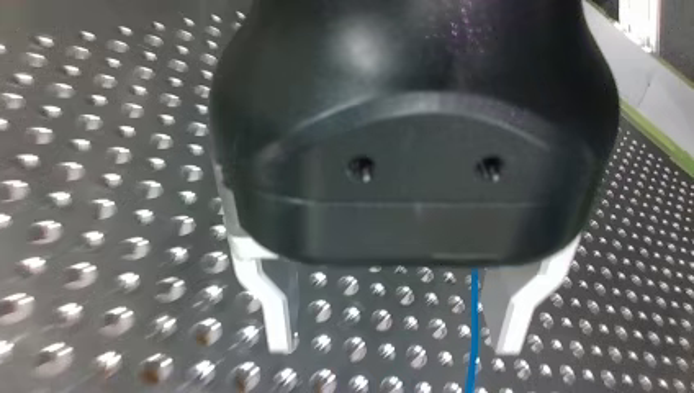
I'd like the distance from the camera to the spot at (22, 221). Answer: 0.163 meters.
